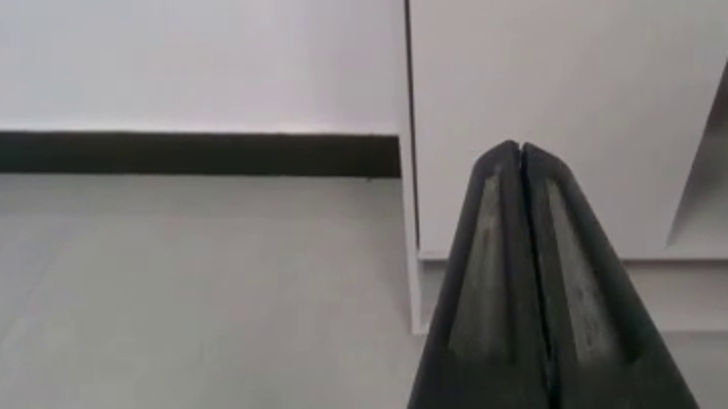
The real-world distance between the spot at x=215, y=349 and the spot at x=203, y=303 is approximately 5 centimetres.
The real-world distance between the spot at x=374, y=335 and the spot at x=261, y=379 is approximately 9 centimetres.
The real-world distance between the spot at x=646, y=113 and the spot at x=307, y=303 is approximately 32 centimetres.
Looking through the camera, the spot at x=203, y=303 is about 56 centimetres away.
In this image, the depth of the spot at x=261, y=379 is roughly 51 centimetres.
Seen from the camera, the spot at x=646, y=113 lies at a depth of 37 centimetres.
